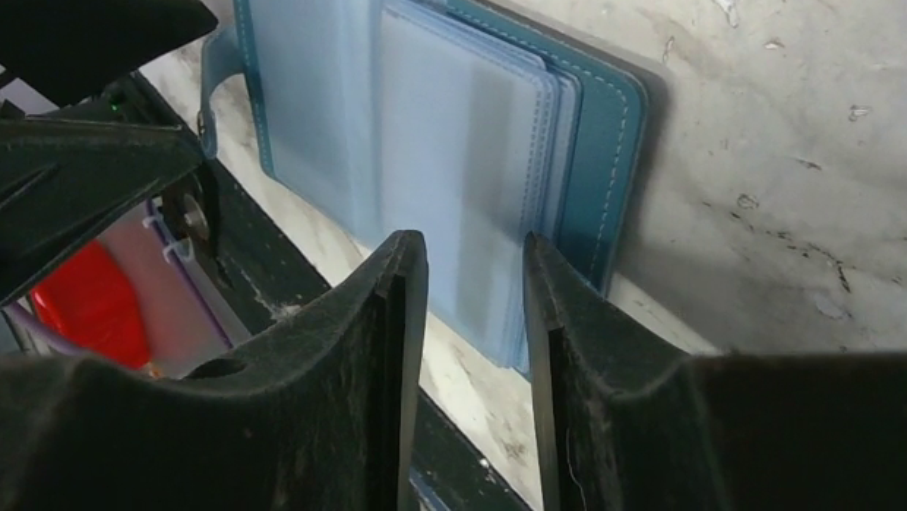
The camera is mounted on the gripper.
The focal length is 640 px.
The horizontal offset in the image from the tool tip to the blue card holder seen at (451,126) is 0.006 metres to the left.
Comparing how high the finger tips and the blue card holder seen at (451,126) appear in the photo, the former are lower.
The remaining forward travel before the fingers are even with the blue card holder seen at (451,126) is 0.029 metres.
